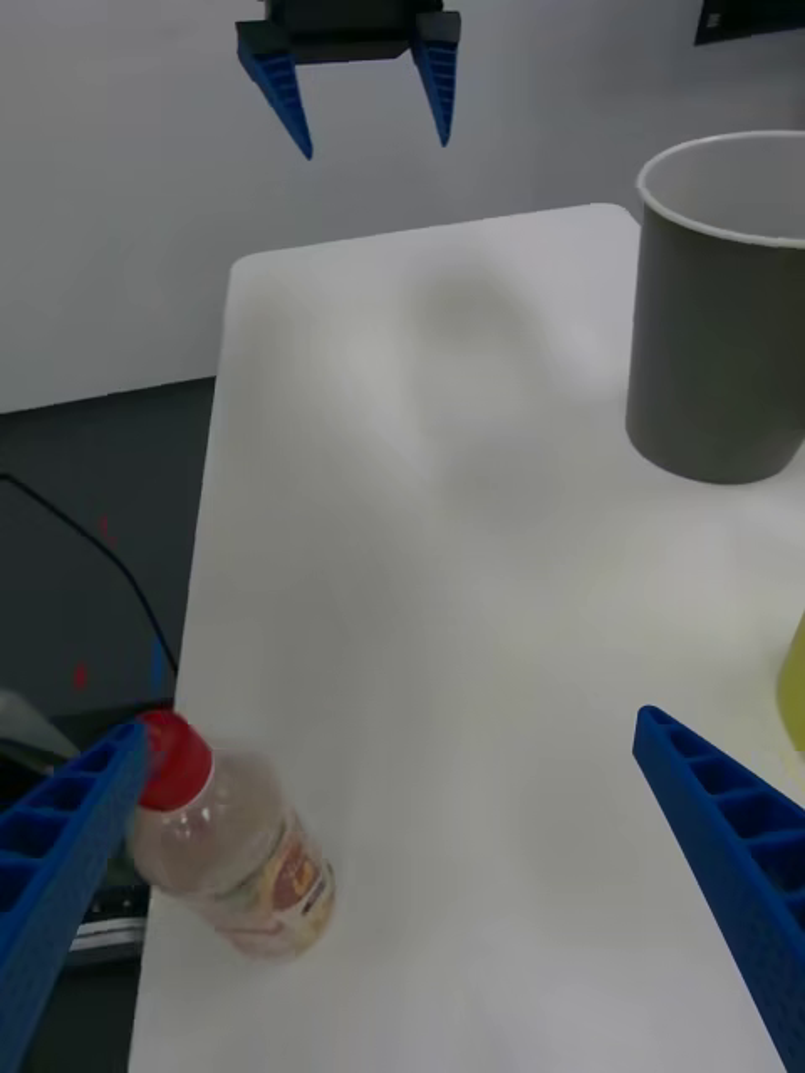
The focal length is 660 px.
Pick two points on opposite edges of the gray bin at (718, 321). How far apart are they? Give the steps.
Actual size ≈ 28.9 cm
Opposite edges: (715, 136), (715, 483)
Apparent size = 483 - 136 = 347 px
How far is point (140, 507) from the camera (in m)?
1.74
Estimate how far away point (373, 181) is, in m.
1.74
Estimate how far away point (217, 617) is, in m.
0.54
